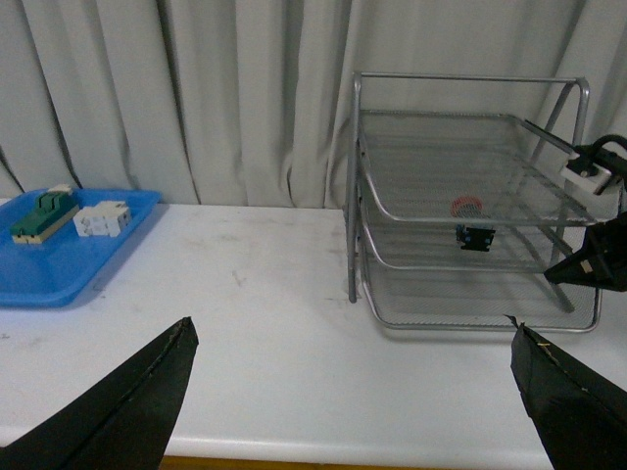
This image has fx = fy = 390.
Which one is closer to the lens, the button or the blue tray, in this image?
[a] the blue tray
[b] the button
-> [b]
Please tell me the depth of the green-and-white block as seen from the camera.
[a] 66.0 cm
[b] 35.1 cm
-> [a]
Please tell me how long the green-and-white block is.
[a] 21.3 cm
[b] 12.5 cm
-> [b]
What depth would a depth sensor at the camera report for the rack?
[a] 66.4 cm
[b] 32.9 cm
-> [a]
